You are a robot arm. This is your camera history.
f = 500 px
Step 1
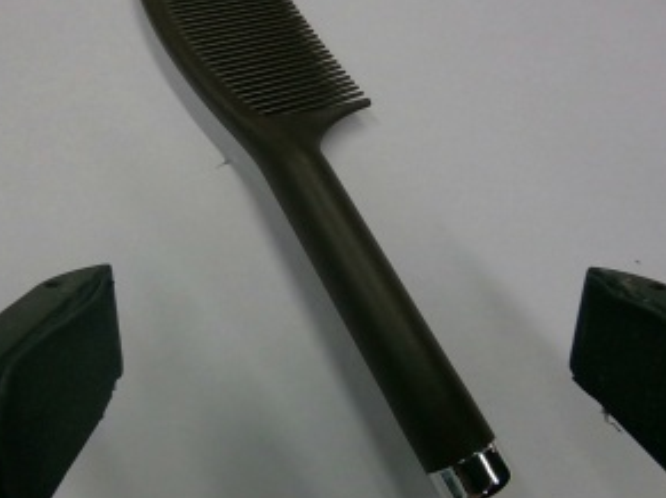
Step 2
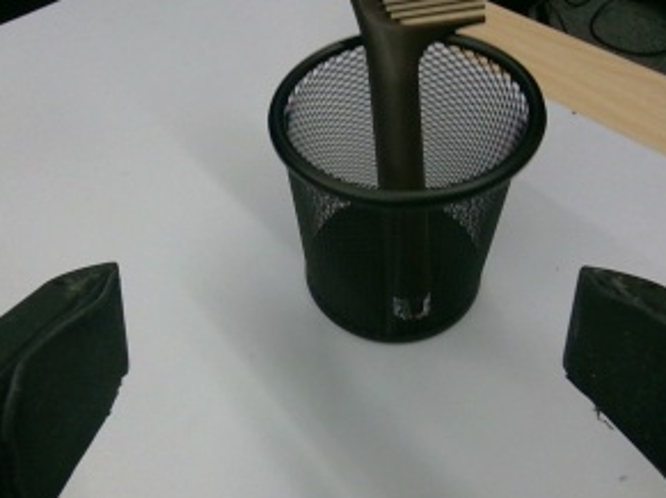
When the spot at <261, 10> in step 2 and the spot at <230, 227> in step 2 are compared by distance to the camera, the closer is the spot at <230, 227> in step 2.
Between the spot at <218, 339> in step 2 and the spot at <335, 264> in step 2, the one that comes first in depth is the spot at <335, 264> in step 2.
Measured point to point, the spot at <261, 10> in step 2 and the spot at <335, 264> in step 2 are 299 millimetres apart.
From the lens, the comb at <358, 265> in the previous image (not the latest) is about 134 millimetres away.
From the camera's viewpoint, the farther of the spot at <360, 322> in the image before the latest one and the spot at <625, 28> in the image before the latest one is the spot at <625, 28> in the image before the latest one.
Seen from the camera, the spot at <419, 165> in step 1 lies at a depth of 170 millimetres.
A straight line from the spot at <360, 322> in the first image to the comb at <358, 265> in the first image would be 15 millimetres long.
